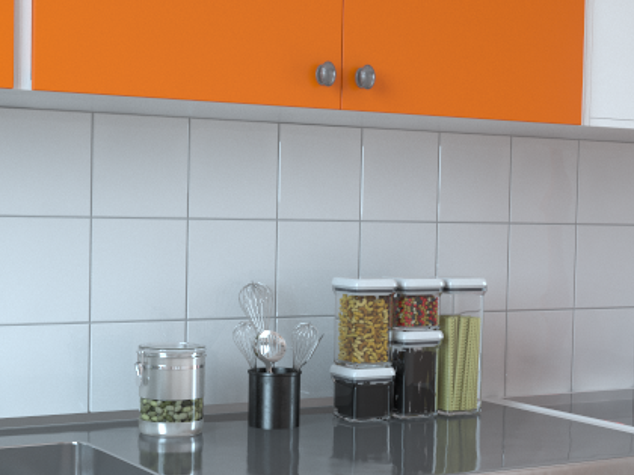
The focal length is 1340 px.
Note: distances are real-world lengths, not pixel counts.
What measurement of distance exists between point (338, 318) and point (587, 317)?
0.75 metres

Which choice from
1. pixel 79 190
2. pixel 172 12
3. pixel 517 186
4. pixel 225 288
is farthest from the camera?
pixel 517 186

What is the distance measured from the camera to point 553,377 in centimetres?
291

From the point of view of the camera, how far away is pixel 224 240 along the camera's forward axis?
8.19 feet

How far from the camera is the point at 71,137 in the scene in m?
2.34

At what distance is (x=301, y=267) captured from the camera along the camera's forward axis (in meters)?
2.58

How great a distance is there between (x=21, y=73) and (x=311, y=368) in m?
0.92

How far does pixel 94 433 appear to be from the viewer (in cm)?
225

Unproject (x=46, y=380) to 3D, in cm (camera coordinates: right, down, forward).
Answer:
(-47, 25, 233)

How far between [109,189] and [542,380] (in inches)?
42.4

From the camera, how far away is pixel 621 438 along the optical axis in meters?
2.30

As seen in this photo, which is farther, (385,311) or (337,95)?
(385,311)

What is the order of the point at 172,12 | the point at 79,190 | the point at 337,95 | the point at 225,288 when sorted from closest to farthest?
the point at 172,12 → the point at 337,95 → the point at 79,190 → the point at 225,288

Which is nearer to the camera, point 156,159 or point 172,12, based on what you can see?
point 172,12

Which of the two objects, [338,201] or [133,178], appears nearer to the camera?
[133,178]

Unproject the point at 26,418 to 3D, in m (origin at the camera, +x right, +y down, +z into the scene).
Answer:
(-0.50, 0.31, 2.31)

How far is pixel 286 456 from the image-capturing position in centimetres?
207

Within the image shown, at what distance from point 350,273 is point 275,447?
1.88 feet

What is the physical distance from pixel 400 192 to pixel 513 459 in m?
0.76

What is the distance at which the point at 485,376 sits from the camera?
2816mm

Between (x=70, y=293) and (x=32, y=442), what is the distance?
0.30 metres

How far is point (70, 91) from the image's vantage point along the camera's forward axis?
1962 mm

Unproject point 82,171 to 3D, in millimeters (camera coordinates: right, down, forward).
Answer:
(-412, -116, 2352)
